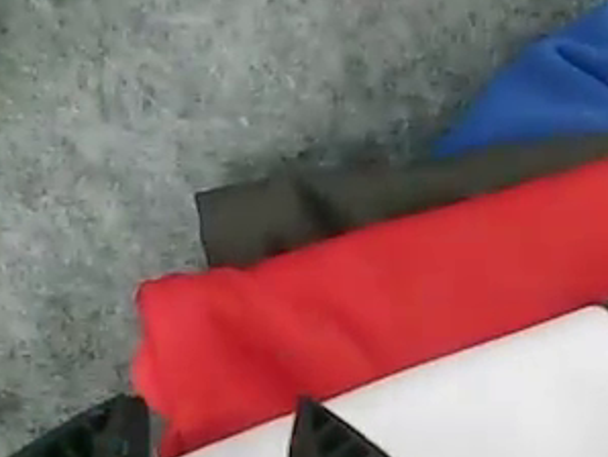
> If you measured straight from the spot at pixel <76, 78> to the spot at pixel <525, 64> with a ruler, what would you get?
0.088 m or so.
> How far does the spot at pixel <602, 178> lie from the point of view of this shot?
Approximately 0.161 m.
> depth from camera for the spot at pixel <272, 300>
Roughly 0.152 m from the viewpoint.
